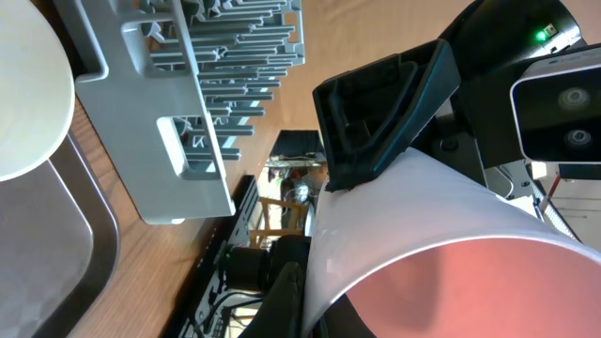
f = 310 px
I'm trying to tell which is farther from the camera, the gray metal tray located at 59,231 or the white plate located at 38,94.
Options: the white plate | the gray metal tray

the gray metal tray

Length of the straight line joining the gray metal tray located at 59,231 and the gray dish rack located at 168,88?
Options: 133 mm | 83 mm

133 mm

